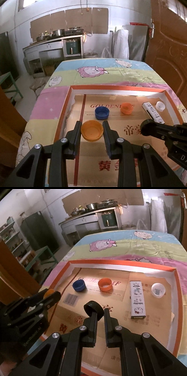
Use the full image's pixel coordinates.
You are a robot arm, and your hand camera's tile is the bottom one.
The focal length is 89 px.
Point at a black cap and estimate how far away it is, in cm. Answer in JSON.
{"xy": [94, 309], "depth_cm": 11.2}
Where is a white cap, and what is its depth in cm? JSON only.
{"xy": [158, 290], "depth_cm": 14.9}
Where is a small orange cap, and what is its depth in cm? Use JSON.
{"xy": [105, 284], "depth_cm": 19.7}
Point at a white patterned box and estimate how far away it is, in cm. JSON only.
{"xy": [137, 302], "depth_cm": 14.4}
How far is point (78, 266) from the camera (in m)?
0.269
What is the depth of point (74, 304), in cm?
18.9
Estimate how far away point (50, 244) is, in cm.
210.4
